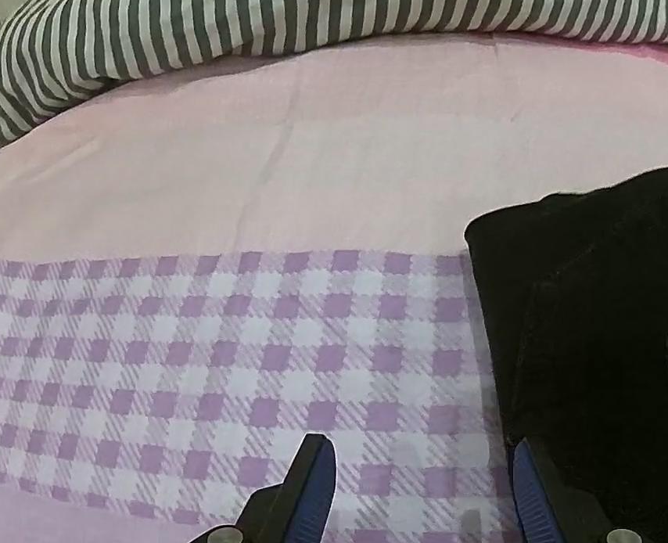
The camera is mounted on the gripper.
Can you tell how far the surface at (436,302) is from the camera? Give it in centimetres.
22.0 cm.
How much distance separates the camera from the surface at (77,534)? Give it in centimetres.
17.6 cm.
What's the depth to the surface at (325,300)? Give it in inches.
9.0 in.
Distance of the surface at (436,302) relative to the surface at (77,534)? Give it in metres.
0.204 m.
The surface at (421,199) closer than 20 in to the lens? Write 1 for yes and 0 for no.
1
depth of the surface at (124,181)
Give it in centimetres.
30.9 cm.
